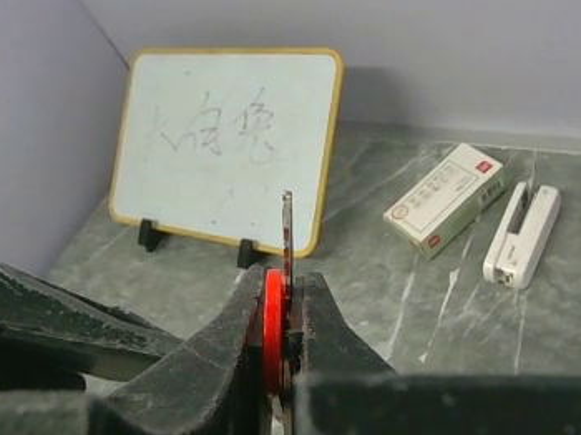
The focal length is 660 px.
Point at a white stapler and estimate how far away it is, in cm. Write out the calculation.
Pixel: (532, 210)
Edge pixels: (500, 226), (544, 244)
Size in pixels = sqrt((544 - 500)^2 + (244 - 226)^2) = 48 px
Actual size ≈ 4.1 cm
Depth = focal length * actual size / size in pixels = 660 * 4.1 / 48 = 56.4 cm
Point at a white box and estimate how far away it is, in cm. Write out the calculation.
Pixel: (432, 213)
Edge pixels: (406, 237), (493, 158)
Size in pixels = sqrt((493 - 406)^2 + (237 - 158)^2) = 118 px
Actual size ≈ 11.5 cm
Depth = focal length * actual size / size in pixels = 660 * 11.5 / 118 = 64.3 cm
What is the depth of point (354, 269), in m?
0.648
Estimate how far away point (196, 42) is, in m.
0.820
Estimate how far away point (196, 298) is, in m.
0.702
